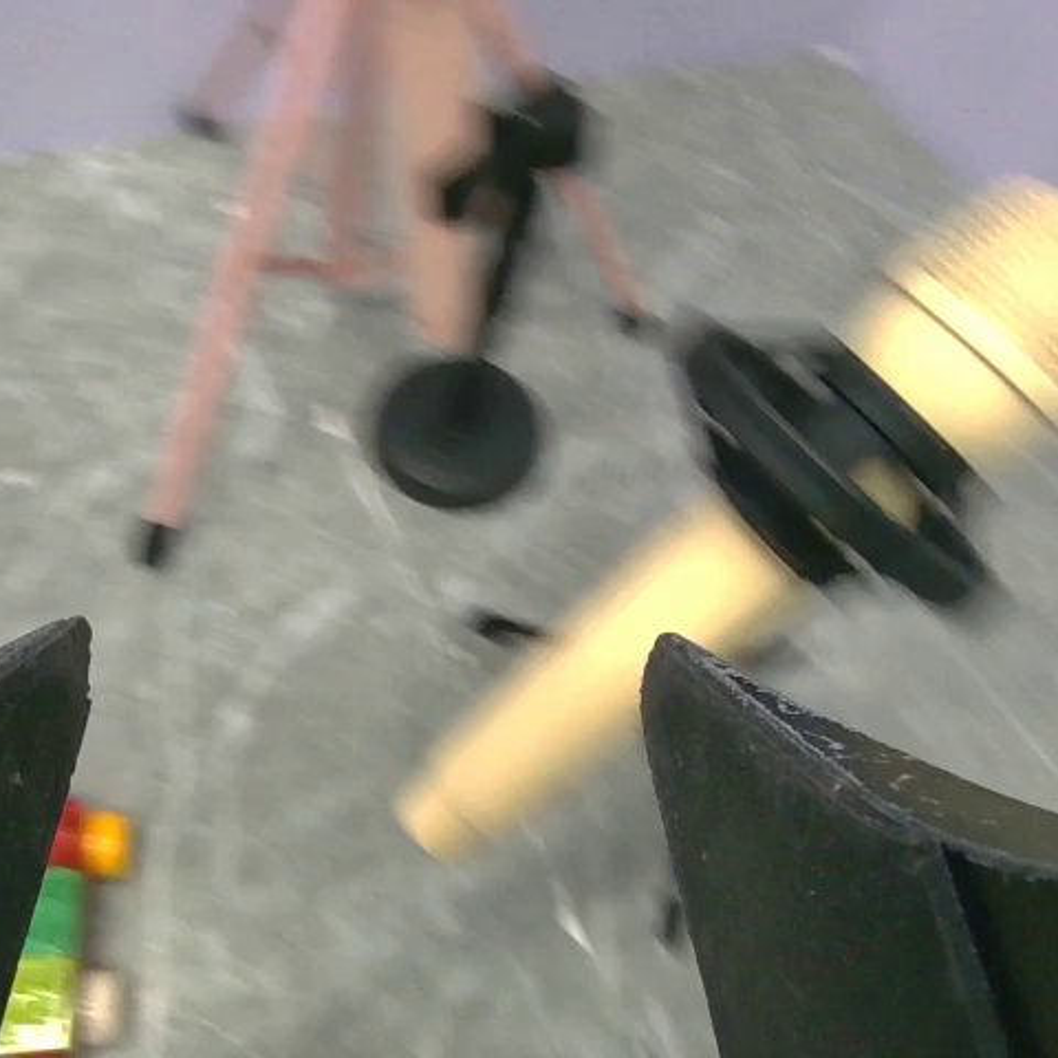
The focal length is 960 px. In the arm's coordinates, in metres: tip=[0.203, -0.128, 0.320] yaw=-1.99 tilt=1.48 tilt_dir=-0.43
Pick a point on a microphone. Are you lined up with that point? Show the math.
Microphone: pixel (1019, 309)
Going straight down, the gripper lands at: (268, 976)
Error right in the picture: about 0.135 m
Error up in the picture: about 0.084 m
Picture right, in the arm's axes = (cos(yaw), sin(yaw)) = (cos(-1.99), sin(-1.99)) = (-0.407, -0.913)
Picture up, in the arm's axes = (-sin(yaw), cos(yaw)) = (0.913, -0.407)
Move = error right * picture right + error up * picture up = 0.135 * (-0.407, -0.913) + 0.084 * (0.913, -0.407) = (0.022, -0.157) m
Target = tip + move = (0.203, -0.128) + (0.022, -0.157) = (0.225, -0.285) m
Distance to move = sqrt(0.022^2 + (-0.157)^2) = 0.159 m
Lined up (within 0.02 m)? 0.159 >= 0.02, so no
